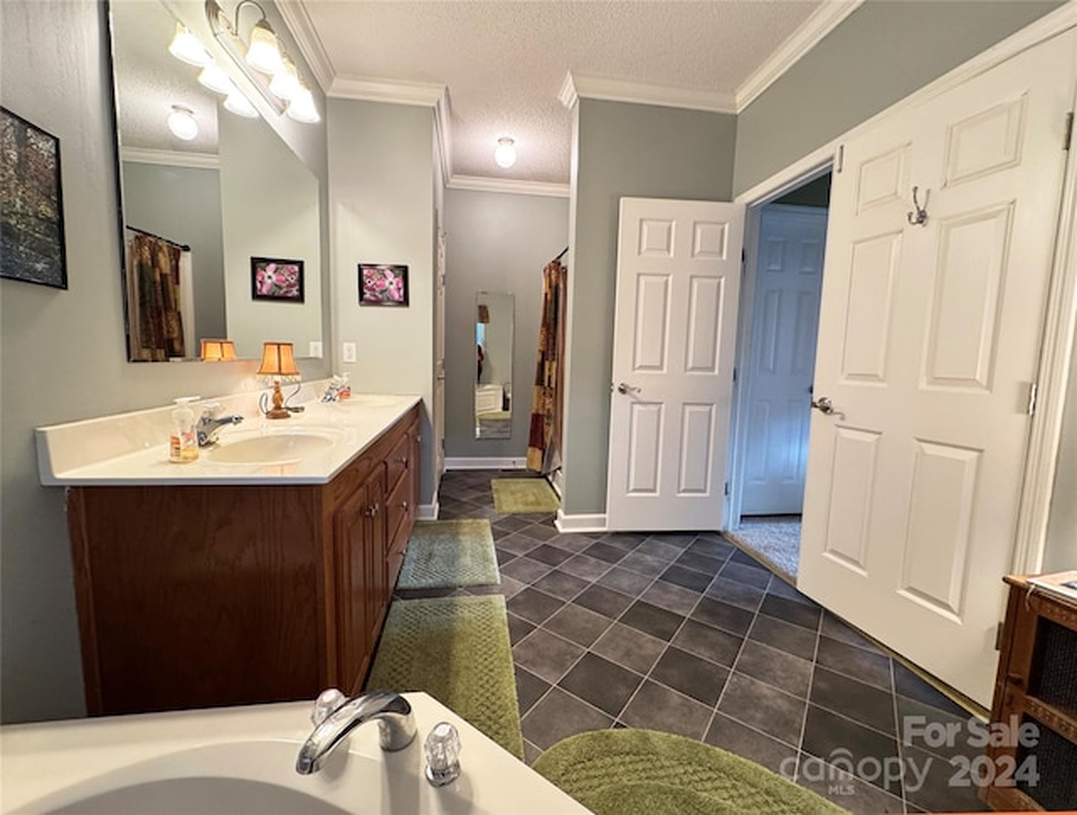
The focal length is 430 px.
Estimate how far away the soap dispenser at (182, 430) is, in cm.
115.2
